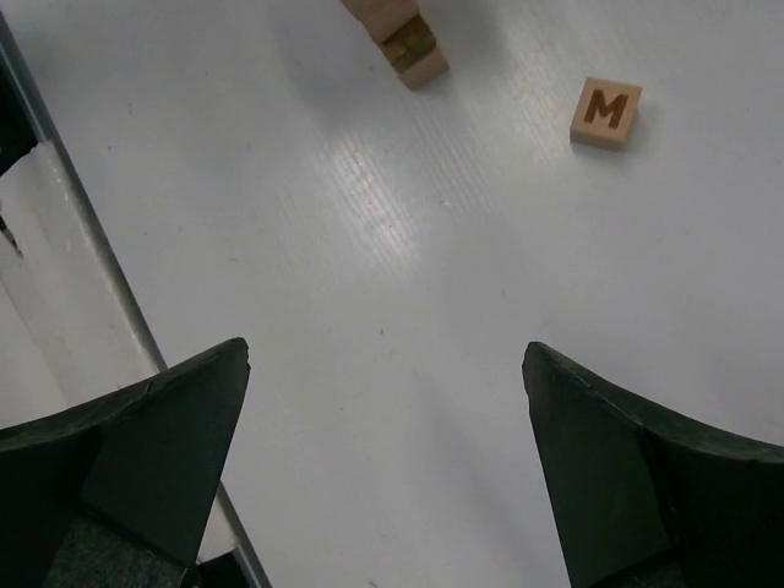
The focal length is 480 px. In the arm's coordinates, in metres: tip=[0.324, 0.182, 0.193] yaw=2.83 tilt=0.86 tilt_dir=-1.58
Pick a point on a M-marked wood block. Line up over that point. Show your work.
M-marked wood block: at (605, 110)
Where the gripper would land: (485, 302)
Gap right in the image: about 0.069 m
Gap up in the image: about 0.108 m
Image right, in the arm's axes = (cos(yaw), sin(yaw)) = (cos(2.83), sin(2.83)) = (-0.952, 0.307)
Image up, in the arm's axes = (-sin(yaw), cos(yaw)) = (-0.307, -0.952)
Move = gap right * image right + gap up * image up = 0.069 * (-0.952, 0.307) + 0.108 * (-0.307, -0.952) = (-0.099, -0.082) m
New position = tip + move = (0.324, 0.182) + (-0.099, -0.082) = (0.225, 0.100) m
Length of the move = sqrt((-0.099)^2 + (-0.082)^2) = 0.129 m
Lined up before the move (within 0.02 m)? 0.129 >= 0.02, so no
